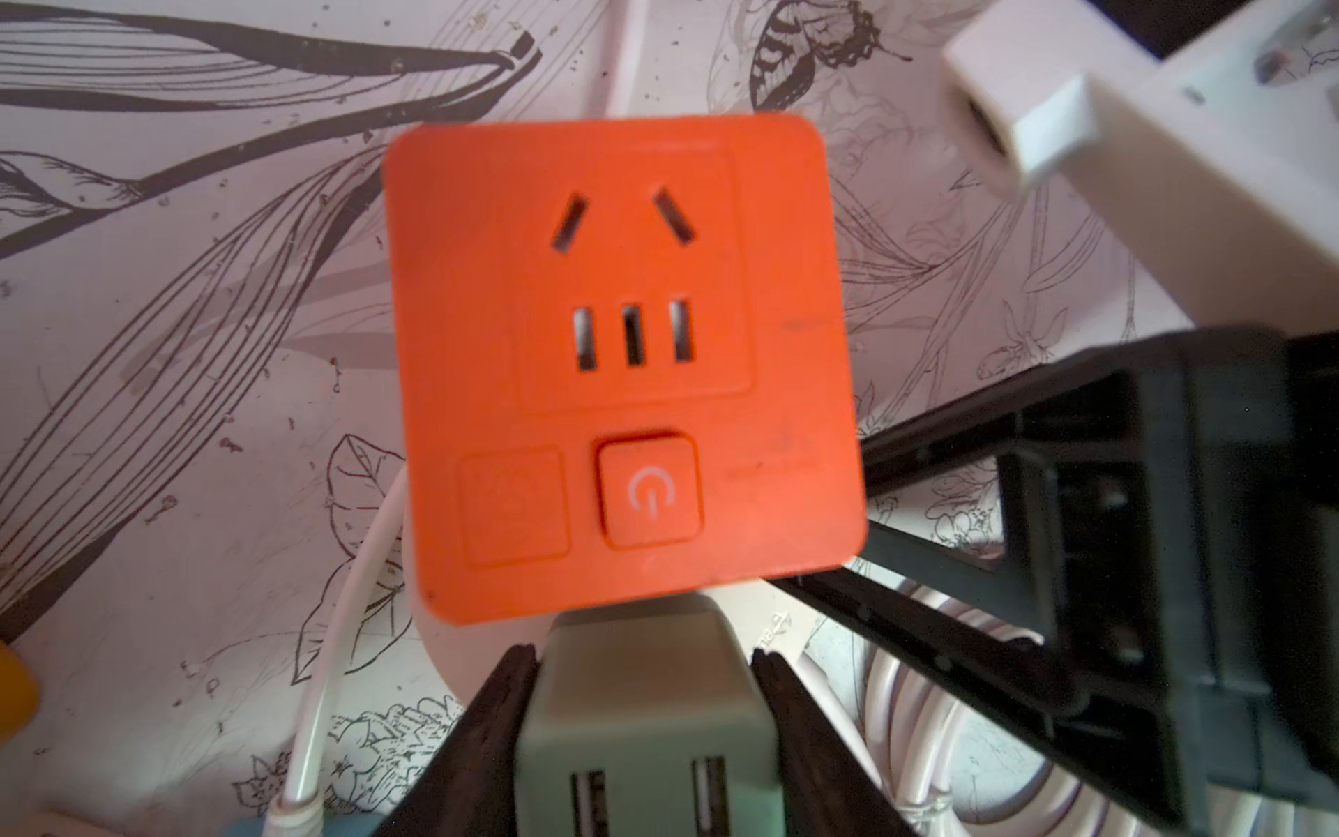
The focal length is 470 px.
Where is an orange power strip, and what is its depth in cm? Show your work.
Pixel: (621, 329)
Edges: (401, 379), (844, 339)
Apparent size = √((844 − 401)² + (379 − 339)²) = 445 px
Actual size ≈ 6.2 cm
Depth = focal length × actual size ÷ apparent size = 470 × 6.2 ÷ 445 = 6.5 cm
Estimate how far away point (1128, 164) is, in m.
0.083
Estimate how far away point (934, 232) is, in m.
0.171
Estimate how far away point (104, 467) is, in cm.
12.5
